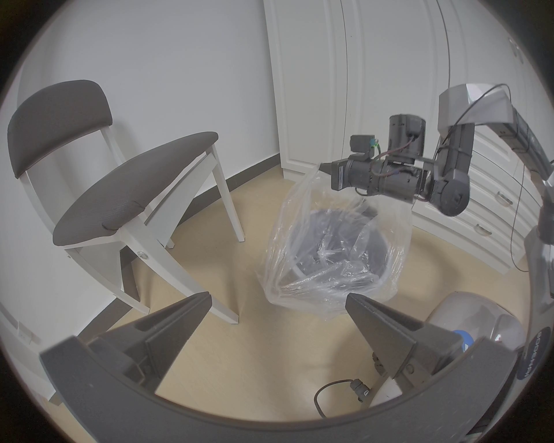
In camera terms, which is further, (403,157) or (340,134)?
(340,134)

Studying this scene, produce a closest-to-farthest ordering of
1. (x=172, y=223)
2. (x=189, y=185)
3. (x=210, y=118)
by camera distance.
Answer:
(x=172, y=223), (x=189, y=185), (x=210, y=118)

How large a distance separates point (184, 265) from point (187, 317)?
24.40 inches

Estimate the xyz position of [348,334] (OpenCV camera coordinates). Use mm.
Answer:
(206, 323, 336)

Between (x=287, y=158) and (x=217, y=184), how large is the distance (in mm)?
586

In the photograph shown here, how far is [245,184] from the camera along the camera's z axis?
102.3 centimetres

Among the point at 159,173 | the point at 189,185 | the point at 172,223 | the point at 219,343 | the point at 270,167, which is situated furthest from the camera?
the point at 270,167

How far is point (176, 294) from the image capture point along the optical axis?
46.4 cm

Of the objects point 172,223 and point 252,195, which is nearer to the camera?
point 172,223

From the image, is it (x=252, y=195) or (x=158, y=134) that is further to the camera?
(x=252, y=195)

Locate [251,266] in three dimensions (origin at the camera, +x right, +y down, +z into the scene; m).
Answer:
(-0.095, 0.168, 0.540)

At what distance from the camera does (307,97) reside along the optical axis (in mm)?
579

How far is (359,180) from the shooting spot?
228mm

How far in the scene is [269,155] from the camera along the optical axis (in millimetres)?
1113

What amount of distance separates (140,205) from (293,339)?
456 millimetres

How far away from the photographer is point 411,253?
0.49 meters

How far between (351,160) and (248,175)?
89.4 centimetres

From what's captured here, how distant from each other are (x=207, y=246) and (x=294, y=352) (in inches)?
21.03

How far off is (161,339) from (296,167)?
37.38 inches

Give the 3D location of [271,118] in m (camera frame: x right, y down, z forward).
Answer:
(-0.036, -0.766, 0.972)

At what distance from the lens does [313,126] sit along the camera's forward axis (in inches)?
26.06

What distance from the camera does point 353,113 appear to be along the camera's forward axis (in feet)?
1.66

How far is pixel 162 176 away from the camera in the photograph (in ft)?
0.50
